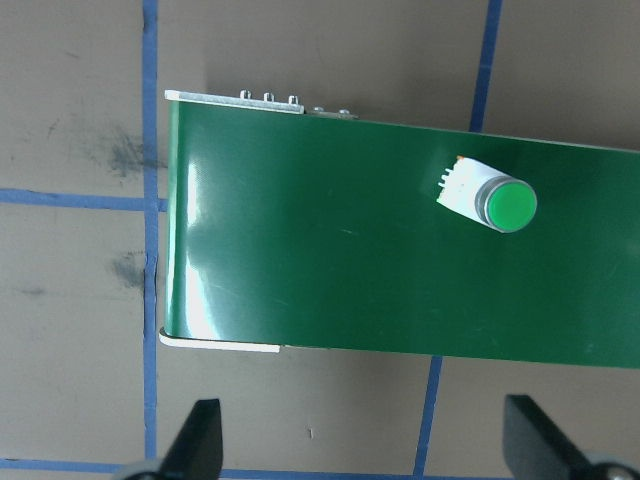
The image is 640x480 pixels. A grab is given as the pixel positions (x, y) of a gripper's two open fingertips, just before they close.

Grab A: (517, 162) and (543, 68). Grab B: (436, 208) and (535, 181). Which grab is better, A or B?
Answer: B

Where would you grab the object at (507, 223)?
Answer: [[469, 238], [501, 151]]

